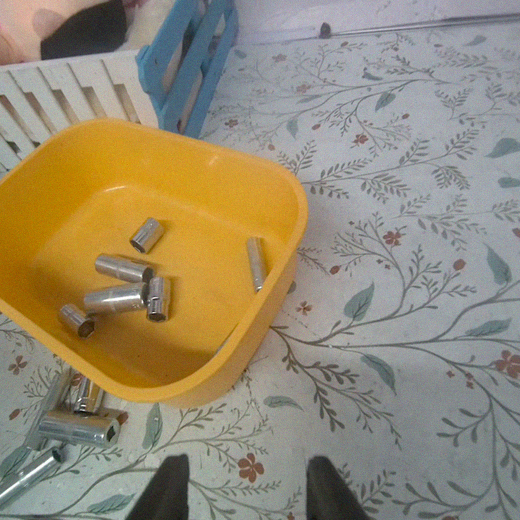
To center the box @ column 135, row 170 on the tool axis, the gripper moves 10.5 centimetres left and 4.3 centimetres up.
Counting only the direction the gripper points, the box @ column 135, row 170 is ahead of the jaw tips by 26.0 centimetres.
